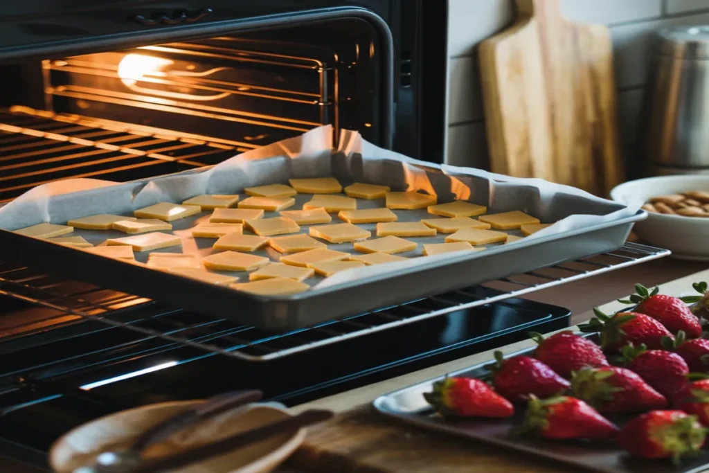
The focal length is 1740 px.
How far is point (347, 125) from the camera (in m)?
1.233
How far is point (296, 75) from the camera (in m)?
1.252
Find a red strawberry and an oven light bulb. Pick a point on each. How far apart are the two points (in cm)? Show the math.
Red strawberry: pixel (565, 419), depth: about 91.8 cm
Oven light bulb: pixel (139, 67), depth: about 129.4 cm
Offset across the image: about 35.1 cm
Depth offset = 129.4 - 91.8 = 37.6 cm
Straight-line distance = sqrt(offset across the image^2 + depth offset^2) = sqrt(35.1^2 + 37.6^2) = 51.4 cm
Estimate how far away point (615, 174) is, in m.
1.597
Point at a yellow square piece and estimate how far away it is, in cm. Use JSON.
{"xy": [271, 287], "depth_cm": 102.8}
